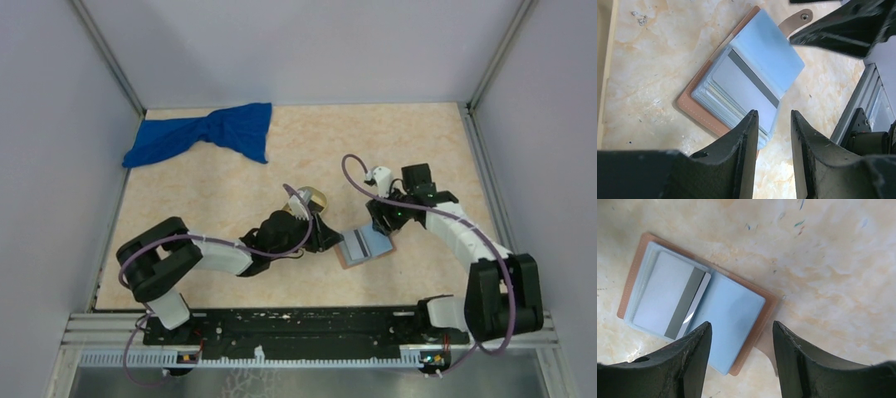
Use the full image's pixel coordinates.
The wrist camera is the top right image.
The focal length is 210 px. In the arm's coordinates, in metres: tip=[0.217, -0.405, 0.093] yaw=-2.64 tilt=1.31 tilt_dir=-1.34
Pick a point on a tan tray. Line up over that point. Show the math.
Tan tray: pixel (607, 69)
Where the gripper would land: (719, 126)
Gap right in the picture ~ -0.094 m
Gap up in the picture ~ 0.028 m
Picture right, in the arm's axes = (cos(yaw), sin(yaw)) = (cos(-2.64), sin(-2.64)) = (-0.877, -0.481)
Picture up, in the arm's axes = (-sin(yaw), cos(yaw)) = (0.481, -0.877)
Move = gap right * picture right + gap up * picture up = -0.094 * (-0.877, -0.481) + 0.028 * (0.481, -0.877) = (0.096, 0.021) m
New position = tip + move = (0.217, -0.405) + (0.096, 0.021) = (0.313, -0.384) m
Distance to move = sqrt(0.096**2 + 0.021**2) = 0.098 m
Lined up to begin with (within 0.02 m)? 0.098 >= 0.02, so no
